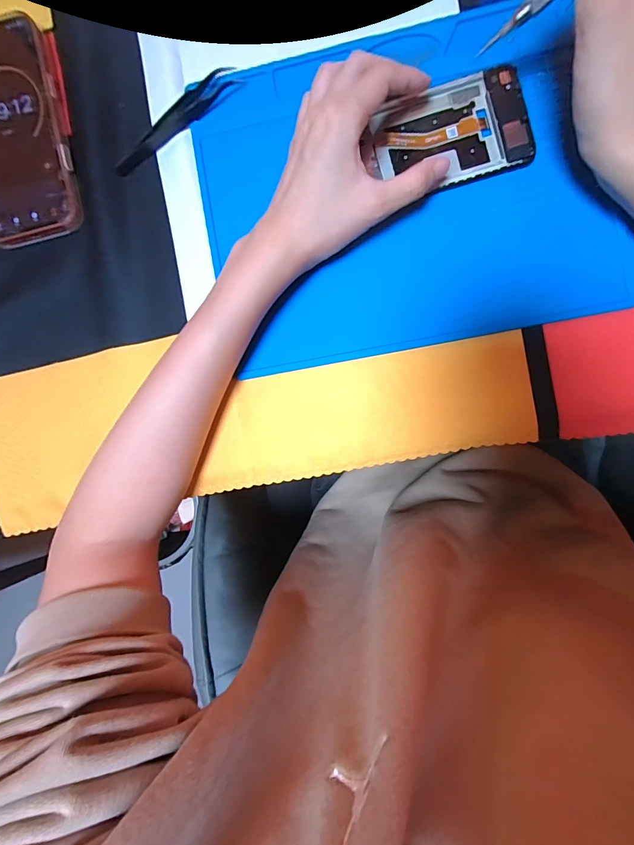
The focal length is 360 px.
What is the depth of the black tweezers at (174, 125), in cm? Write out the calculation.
Edges: (117, 173), (233, 70)
Real size across the view ~ 11.7 cm
Apparent size = sqrt((233 - 117)**2 + (173 - 70)**2) = 155 px
Depth = focal length * real size / apparent size = 360 * 11.7 / 155 = 27.2 cm
